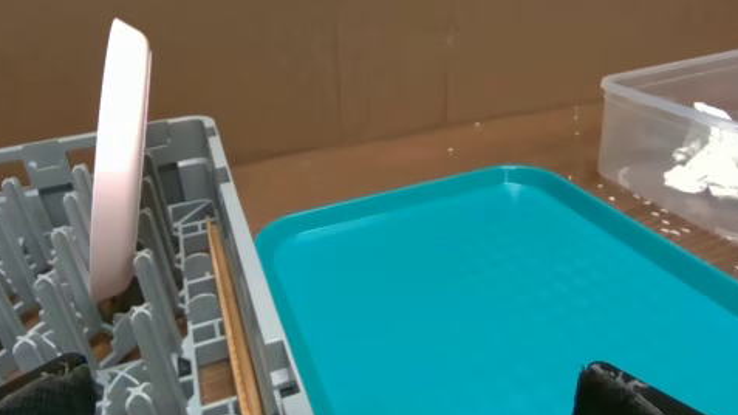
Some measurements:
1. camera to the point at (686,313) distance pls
353 mm.
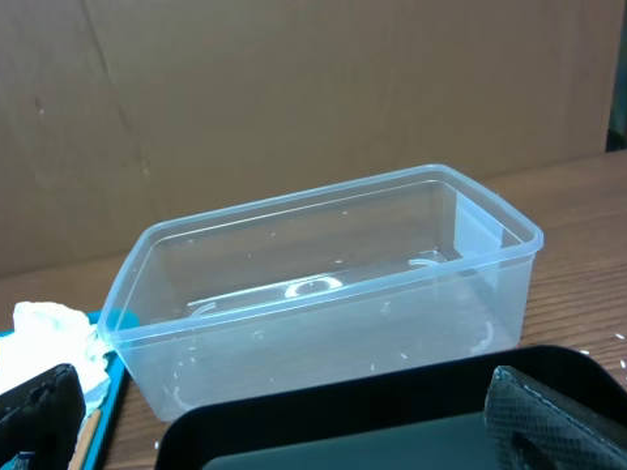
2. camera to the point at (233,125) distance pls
566 mm.
